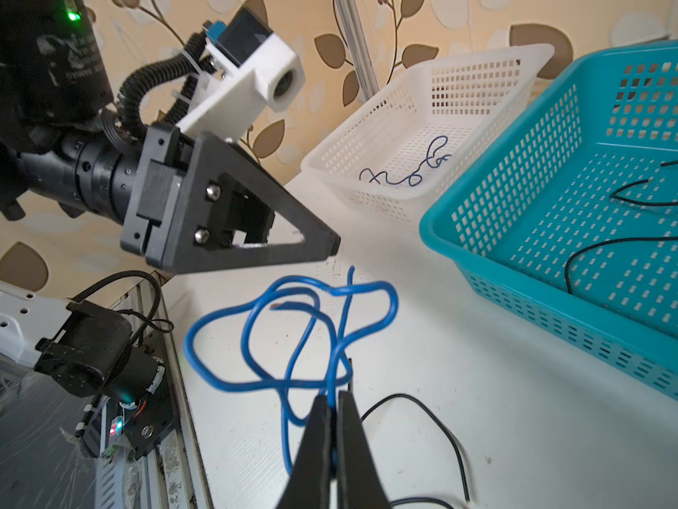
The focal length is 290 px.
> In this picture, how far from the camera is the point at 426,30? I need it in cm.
59.8 cm
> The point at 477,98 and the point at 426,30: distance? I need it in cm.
18.5 cm
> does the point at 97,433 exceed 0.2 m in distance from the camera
yes
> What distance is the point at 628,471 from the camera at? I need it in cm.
20.6 cm
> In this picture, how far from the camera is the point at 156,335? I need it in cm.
49.3 cm
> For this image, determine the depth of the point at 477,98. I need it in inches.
21.8 in
